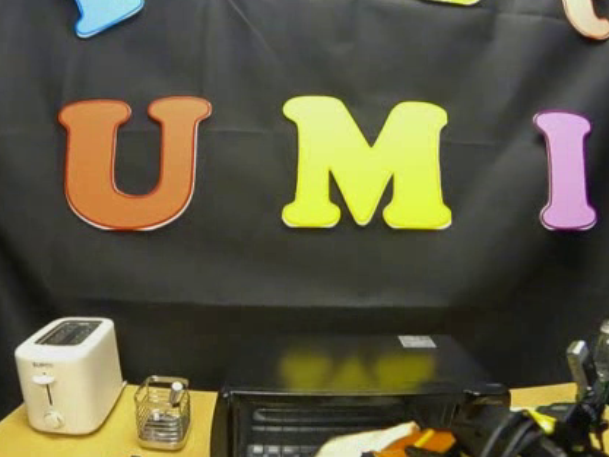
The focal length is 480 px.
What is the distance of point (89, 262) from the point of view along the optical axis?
31.84 inches

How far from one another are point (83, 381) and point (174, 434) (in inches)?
5.96

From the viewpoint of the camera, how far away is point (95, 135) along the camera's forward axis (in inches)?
31.99

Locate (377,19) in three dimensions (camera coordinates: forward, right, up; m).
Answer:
(0.872, 0.159, 0.493)

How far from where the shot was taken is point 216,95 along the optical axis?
846mm

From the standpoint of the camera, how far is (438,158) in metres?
0.87

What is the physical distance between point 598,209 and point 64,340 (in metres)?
1.04

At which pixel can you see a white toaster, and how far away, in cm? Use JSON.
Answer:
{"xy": [69, 373], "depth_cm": 54.1}

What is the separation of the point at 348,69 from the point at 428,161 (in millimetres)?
257

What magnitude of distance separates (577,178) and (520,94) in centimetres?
23.0

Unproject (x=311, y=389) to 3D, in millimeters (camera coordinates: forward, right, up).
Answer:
(433, 9, -179)

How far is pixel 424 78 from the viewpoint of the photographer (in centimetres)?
88.9

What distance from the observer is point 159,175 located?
831 millimetres

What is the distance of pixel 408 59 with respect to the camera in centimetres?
88.4

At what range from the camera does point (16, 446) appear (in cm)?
49.0

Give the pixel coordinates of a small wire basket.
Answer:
[164,415]
